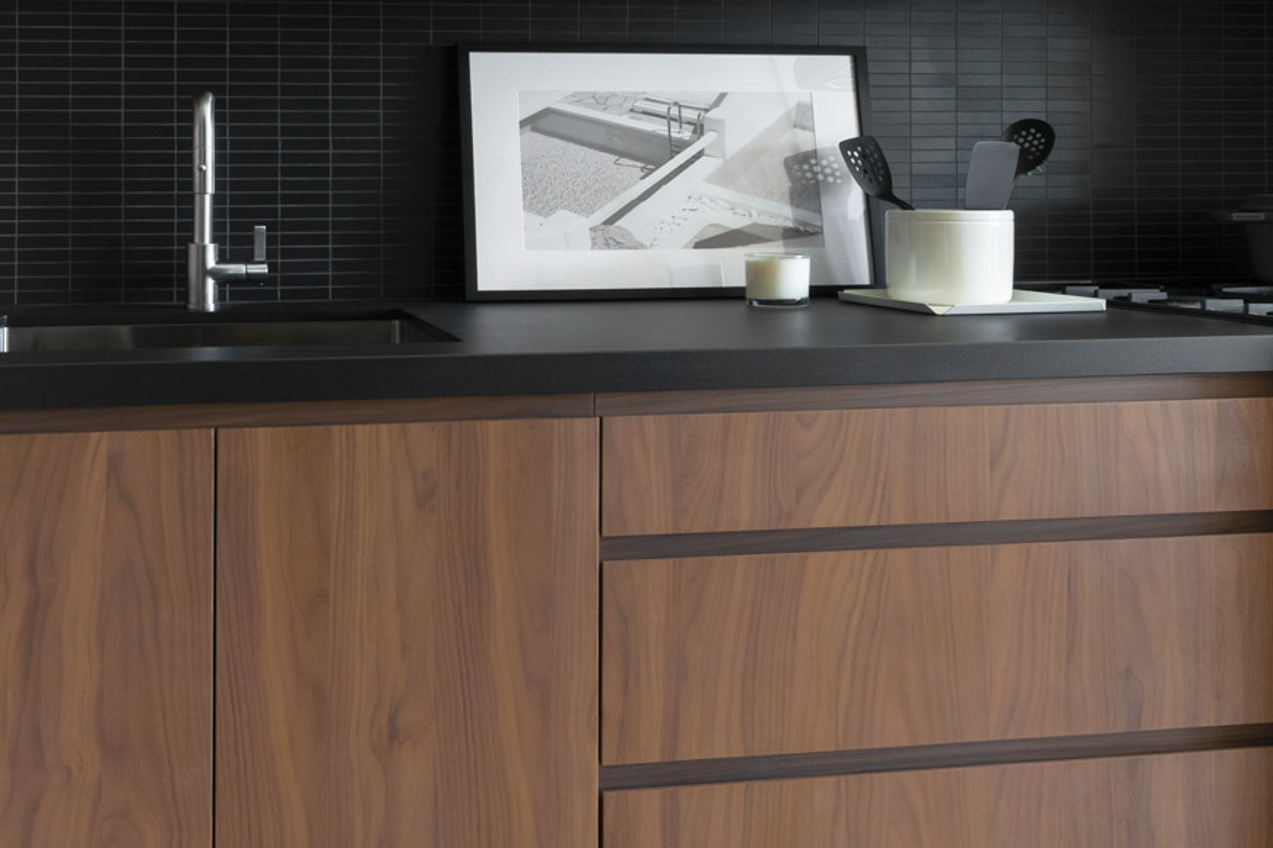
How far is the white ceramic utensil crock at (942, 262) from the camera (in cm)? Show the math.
Opposite edges: (886, 257), (1014, 257)
True size ≈ 18.2 cm
Size in the image = 1014 - 886 = 128 px
Focal length ≈ 1920 px
Distance from the camera = focal length · true size / size in the image = 1920 · 18.2 / 128 = 273.0 cm
